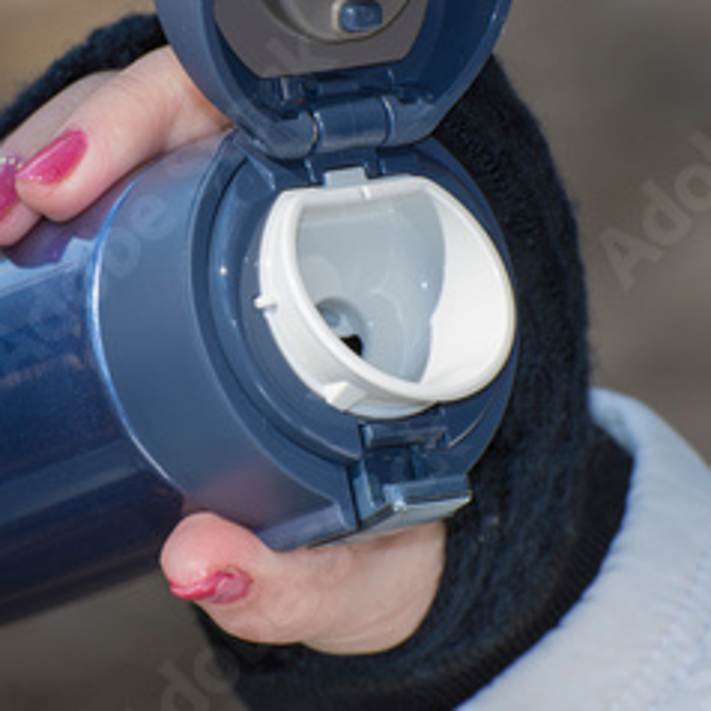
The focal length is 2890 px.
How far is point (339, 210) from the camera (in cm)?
47.3
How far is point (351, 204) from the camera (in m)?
0.47
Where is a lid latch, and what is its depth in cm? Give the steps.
Position in the image: (407, 473)
Endpoints: (362, 530), (446, 425)
Size in the image = √((446 - 362)² + (530 - 425)²) = 134 px
Physical size ≈ 2.2 cm
Distance from the camera = focal length · physical size / size in the image = 2890 · 2.2 / 134 = 47.4 cm
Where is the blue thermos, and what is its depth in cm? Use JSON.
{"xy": [118, 312], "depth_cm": 47.8}
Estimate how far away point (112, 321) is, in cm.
47.9
